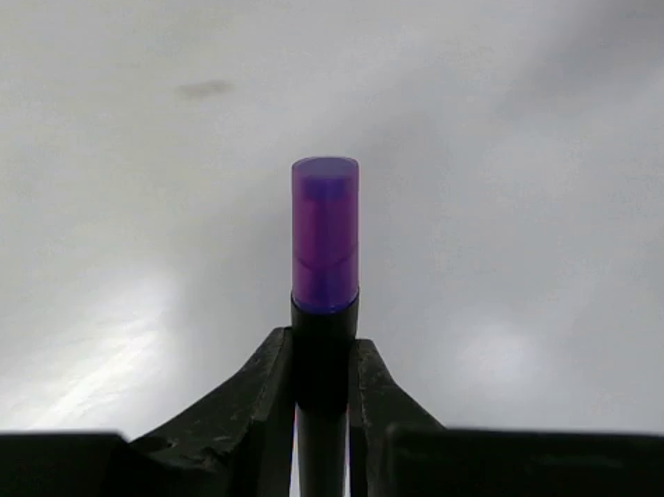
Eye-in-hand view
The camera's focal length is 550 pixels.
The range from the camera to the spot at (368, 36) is 13.1 in.
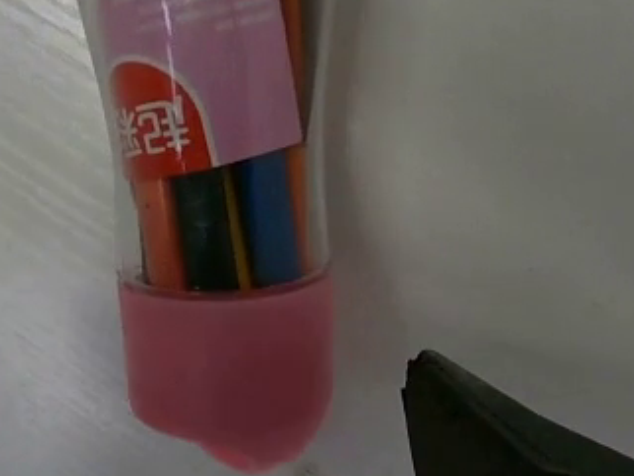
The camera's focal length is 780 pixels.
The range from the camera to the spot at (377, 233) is 6.7 in.
